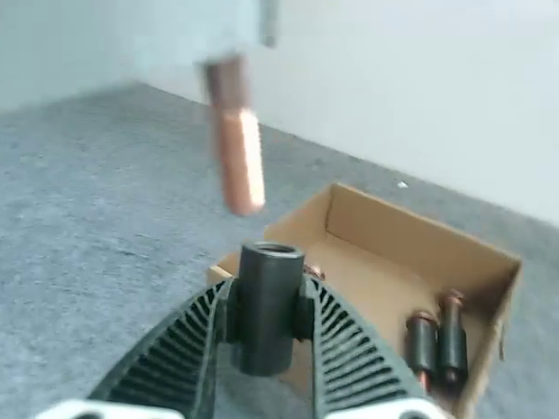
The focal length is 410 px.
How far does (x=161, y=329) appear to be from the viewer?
0.316ft

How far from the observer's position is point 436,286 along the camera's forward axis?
0.323 meters

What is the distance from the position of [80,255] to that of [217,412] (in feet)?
0.575

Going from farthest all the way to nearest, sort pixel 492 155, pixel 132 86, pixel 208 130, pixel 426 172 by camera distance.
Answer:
pixel 132 86, pixel 208 130, pixel 426 172, pixel 492 155

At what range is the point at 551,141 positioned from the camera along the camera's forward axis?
0.388 metres

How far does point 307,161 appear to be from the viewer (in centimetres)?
50.1

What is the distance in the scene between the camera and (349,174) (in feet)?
1.578

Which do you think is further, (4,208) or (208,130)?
(208,130)

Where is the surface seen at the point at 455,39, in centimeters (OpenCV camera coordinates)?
(17.5, -16.9, 40.0)

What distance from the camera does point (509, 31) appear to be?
372mm

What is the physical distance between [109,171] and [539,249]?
440mm

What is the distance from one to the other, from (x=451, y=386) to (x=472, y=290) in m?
0.087

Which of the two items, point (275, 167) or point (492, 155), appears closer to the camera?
point (492, 155)

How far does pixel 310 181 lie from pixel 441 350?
0.247 metres

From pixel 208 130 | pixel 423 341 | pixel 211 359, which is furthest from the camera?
pixel 208 130

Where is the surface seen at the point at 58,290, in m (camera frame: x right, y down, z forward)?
(-0.157, 0.058, 0.294)

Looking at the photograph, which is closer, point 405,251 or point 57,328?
point 57,328

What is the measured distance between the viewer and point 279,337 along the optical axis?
11.9cm

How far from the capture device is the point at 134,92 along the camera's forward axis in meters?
0.669

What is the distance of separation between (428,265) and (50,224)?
0.320m

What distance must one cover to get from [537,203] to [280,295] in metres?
0.404

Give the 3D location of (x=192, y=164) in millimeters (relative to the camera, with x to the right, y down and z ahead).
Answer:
(-101, -52, 474)

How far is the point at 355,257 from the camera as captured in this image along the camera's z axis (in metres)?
0.346
